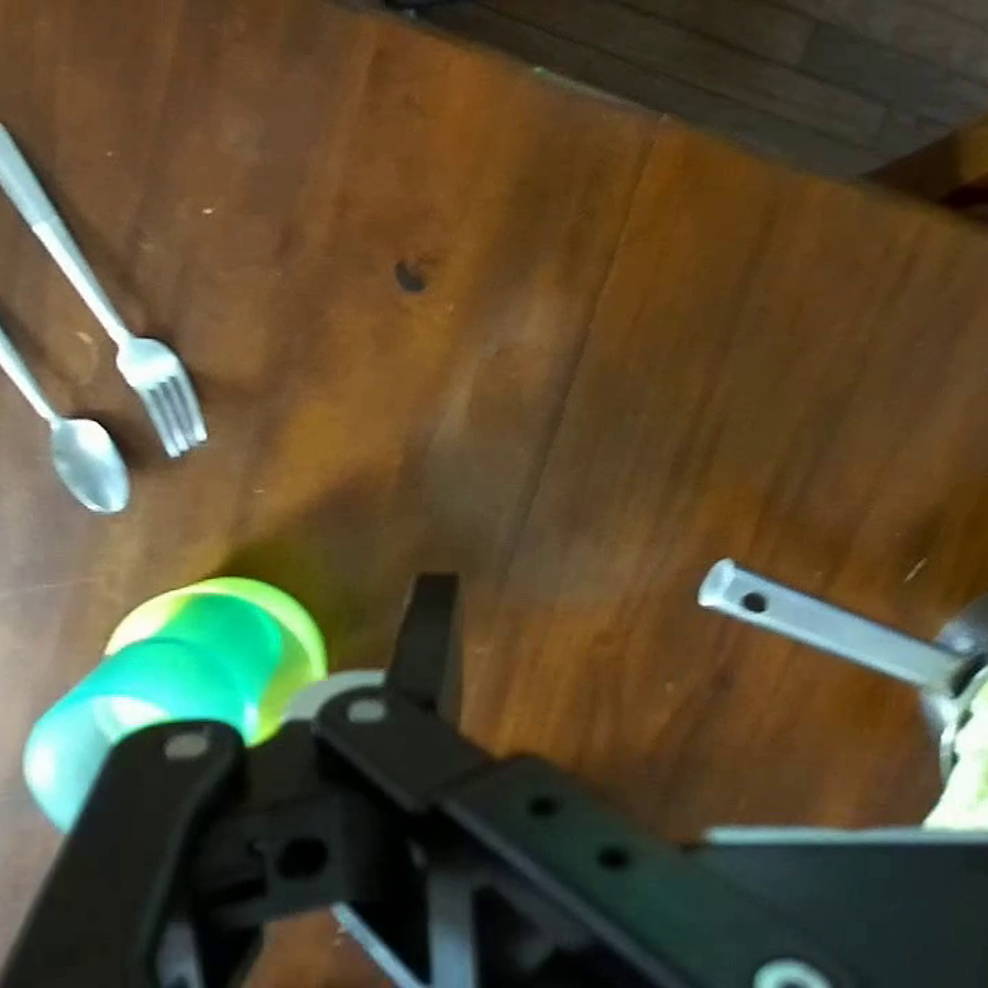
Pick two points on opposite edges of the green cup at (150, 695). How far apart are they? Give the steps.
True span ≈ 15.5 cm
Edge pixels: (23, 754), (313, 621)
Apparent span = √((313 - 23)² + (754 - 621)²) = 319 px
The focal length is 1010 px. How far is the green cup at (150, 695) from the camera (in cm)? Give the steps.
Depth = focal length · true span / apparent span = 1010 · 15.5 / 319 = 49.1 cm
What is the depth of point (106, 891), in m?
0.088
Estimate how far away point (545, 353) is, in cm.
53.4
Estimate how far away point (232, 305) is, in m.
0.535
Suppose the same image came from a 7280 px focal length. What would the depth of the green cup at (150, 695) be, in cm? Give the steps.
Depth = focal length · true span / apparent span = 7280 · 15.5 / 319 = 353.7 cm
